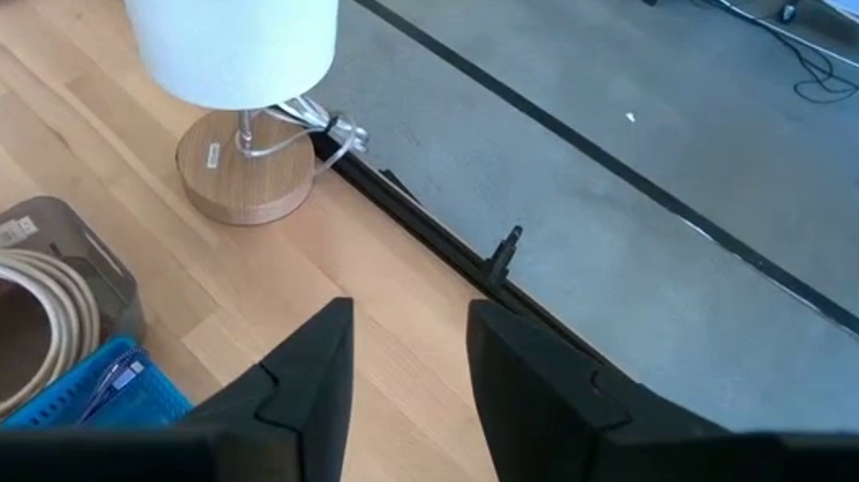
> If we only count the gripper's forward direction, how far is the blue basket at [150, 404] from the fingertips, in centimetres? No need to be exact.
23
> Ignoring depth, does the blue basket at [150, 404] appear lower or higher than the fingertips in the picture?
lower
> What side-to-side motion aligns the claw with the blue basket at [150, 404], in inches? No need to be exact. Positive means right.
-7
